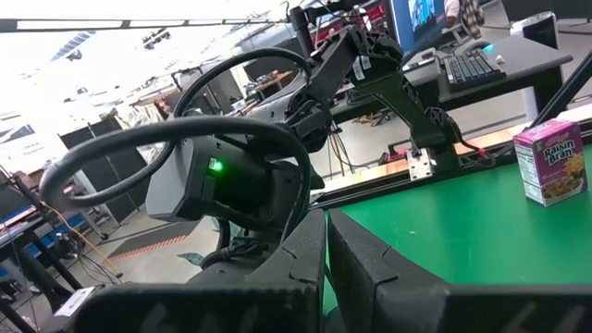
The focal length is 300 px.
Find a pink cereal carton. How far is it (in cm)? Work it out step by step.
Location: (549, 147)
Edge pixels: (543, 123), (560, 199)
Span in the image = √((560 - 543)² + (199 - 123)²) = 78 px
Actual span ≈ 12.7 cm
Distance = focal length · actual span / span in the image = 300 · 12.7 / 78 = 48.8 cm
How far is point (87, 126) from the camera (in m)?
4.642
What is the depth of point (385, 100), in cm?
51.5
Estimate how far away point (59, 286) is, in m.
3.030
